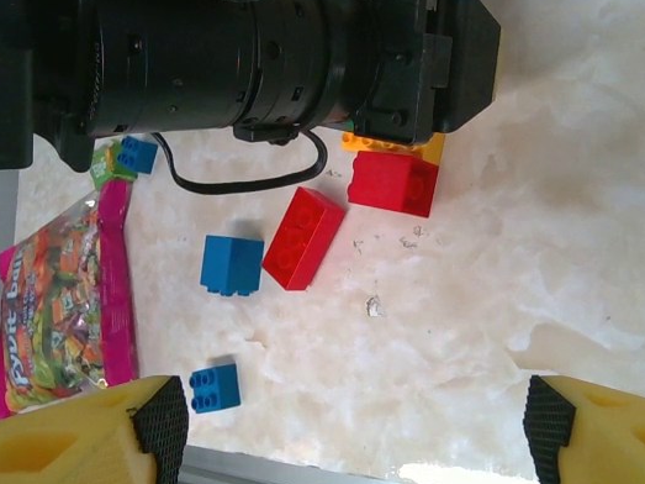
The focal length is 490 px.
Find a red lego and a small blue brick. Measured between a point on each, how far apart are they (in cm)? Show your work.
Red lego: pixel (311, 222), depth ≈ 32.0 cm
Small blue brick: pixel (138, 154), depth ≈ 47.7 cm
Difference across the image ≈ 19.6 cm
Depth difference = 47.7 - 32.0 = 15.7 cm
Straight-line distance = √(difference across the image² + depth difference²) = √(19.6² + 15.7²) = 25.1 cm
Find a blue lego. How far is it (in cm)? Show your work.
Position in the image: (232, 259)
Edges: (228, 296), (235, 238)
Size in the image = √((235 - 228)² + (296 - 238)²) = 58 px
Actual size ≈ 4.2 cm
Depth = focal length × actual size / size in the image = 490 × 4.2 / 58 = 35.5 cm
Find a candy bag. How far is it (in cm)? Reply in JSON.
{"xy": [67, 322], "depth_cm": 47.8}
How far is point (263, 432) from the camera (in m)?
0.353
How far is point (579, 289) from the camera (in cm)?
23.4
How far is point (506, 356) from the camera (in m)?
0.252
